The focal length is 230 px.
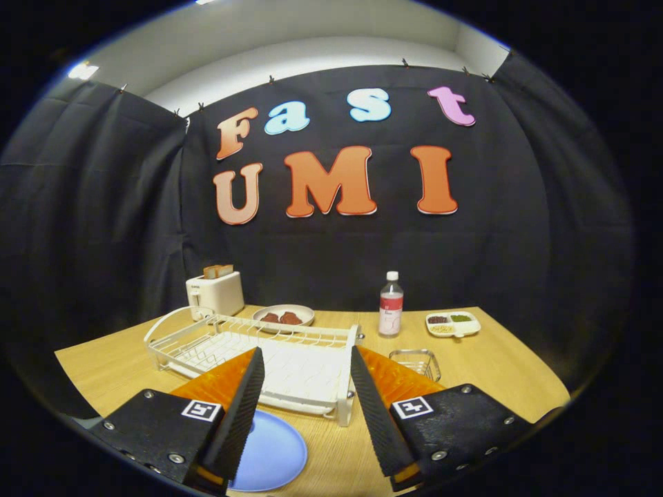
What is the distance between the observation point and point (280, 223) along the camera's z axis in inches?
34.46

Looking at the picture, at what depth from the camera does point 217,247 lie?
0.957 m

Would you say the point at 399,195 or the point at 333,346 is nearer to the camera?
the point at 333,346

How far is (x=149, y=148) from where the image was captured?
75.2 centimetres

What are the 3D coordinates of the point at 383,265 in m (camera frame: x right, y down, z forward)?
(0.188, 0.068, 0.797)

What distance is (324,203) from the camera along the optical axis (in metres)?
0.825

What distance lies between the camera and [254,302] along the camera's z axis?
930 millimetres

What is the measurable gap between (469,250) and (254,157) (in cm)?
98.1

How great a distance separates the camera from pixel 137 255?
739 mm

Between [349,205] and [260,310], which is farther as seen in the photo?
[349,205]

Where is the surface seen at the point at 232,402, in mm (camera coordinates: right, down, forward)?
(-41, 77, 69)

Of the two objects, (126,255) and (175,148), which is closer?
(126,255)

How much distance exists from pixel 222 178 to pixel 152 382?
3.209 ft

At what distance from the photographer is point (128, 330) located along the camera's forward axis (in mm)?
436

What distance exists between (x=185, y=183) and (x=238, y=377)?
1210 mm

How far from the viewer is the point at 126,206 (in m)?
0.677

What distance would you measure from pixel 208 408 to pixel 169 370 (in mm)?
434
